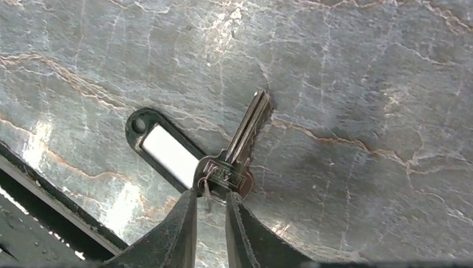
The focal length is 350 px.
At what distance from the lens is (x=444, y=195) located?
0.130 m

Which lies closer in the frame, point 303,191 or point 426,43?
point 426,43

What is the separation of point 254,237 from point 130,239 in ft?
0.341

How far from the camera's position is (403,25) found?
121mm

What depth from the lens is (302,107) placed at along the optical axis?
136 millimetres

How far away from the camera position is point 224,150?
14.6 cm

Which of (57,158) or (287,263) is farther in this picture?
(57,158)

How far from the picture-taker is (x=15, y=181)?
0.620 feet

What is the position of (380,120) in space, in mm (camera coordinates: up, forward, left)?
(5, 129, -51)

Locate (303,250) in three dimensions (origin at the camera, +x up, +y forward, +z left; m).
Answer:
(-0.050, 0.150, -0.028)

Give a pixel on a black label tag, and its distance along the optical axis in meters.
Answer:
(163,150), 0.155 meters

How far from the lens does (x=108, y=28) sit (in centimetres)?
14.9

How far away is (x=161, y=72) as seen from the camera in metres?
0.148

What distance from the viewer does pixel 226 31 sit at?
0.136 m

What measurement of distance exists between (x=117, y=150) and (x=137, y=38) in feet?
0.172

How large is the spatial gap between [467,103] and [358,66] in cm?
3.7

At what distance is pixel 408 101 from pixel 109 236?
153 millimetres

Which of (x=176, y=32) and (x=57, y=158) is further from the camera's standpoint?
(x=57, y=158)

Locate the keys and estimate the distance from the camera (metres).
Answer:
[239,154], 0.143 metres
